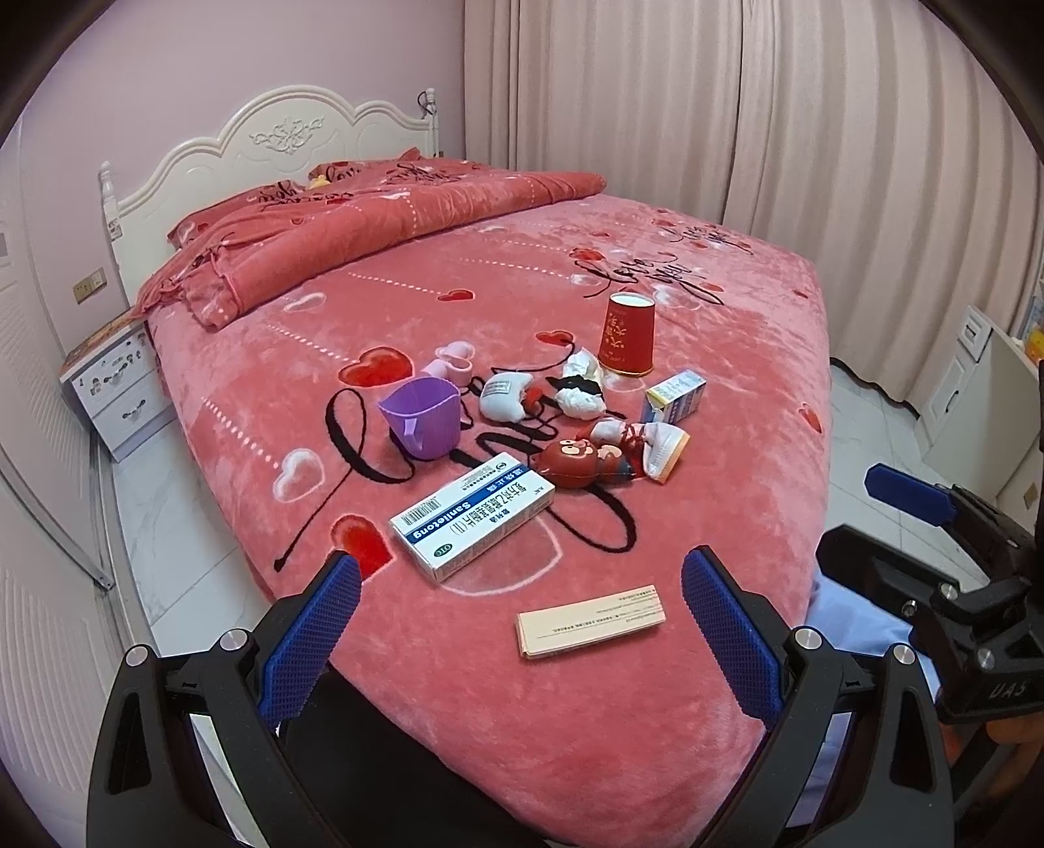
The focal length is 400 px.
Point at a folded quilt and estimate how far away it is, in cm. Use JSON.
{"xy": [366, 229], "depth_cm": 76.8}
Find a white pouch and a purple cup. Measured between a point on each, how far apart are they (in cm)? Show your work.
White pouch: at (504, 395), depth ≈ 37.9 cm
Purple cup: at (423, 418), depth ≈ 29.8 cm
Gap across the image ≈ 6.5 cm
Depth gap = 37.9 − 29.8 = 8.1 cm
Distance = √(gap across the image² + depth gap²) = √(6.5² + 8.1²) = 10.4 cm
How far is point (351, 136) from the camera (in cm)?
148.0
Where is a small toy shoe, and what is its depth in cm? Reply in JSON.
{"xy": [664, 447], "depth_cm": 32.2}
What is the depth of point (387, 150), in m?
1.69
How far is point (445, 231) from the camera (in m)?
0.97
